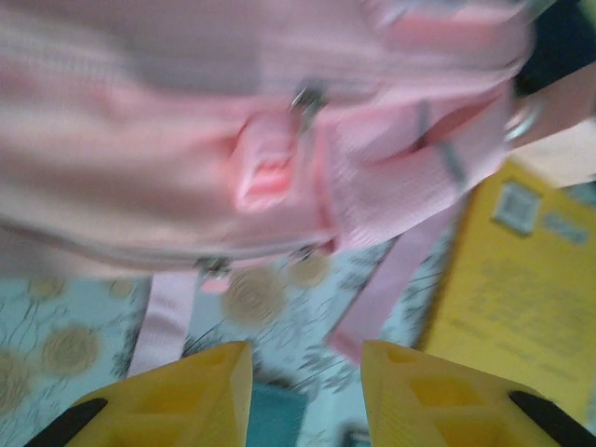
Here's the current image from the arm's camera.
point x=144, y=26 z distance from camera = 4.1 inches
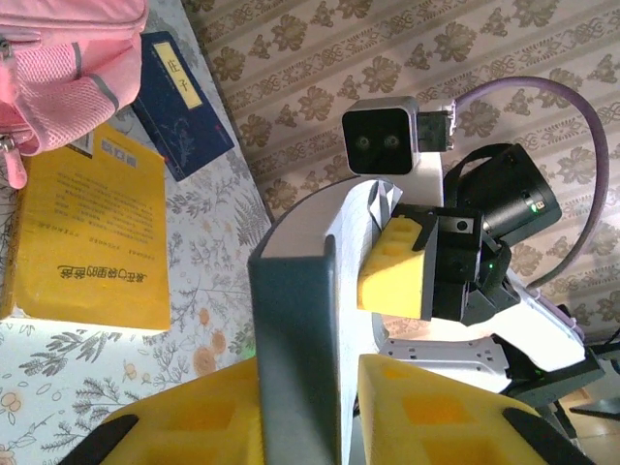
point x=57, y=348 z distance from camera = 11.2 inches
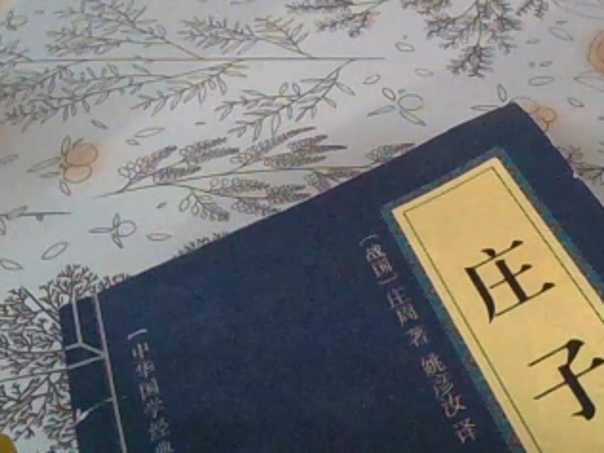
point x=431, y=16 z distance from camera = 10.7 inches
